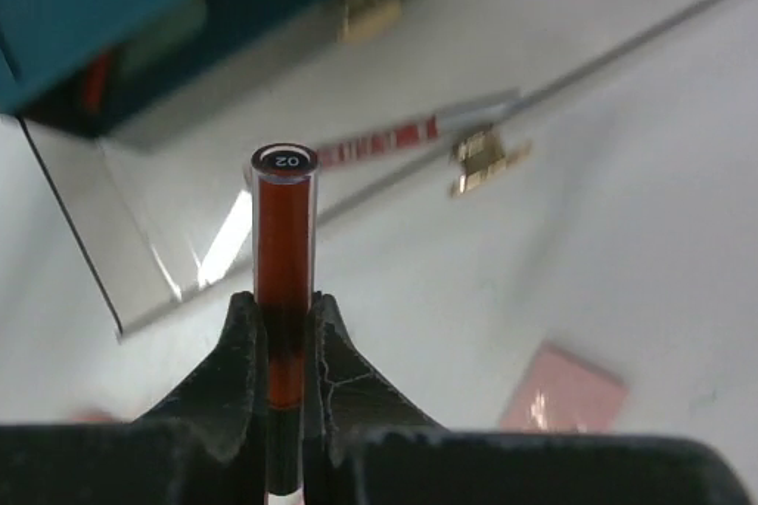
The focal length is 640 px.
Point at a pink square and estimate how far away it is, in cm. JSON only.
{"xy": [571, 394], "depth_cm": 37.3}
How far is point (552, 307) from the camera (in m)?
0.377
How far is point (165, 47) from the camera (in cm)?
33.1
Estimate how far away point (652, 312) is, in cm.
36.6
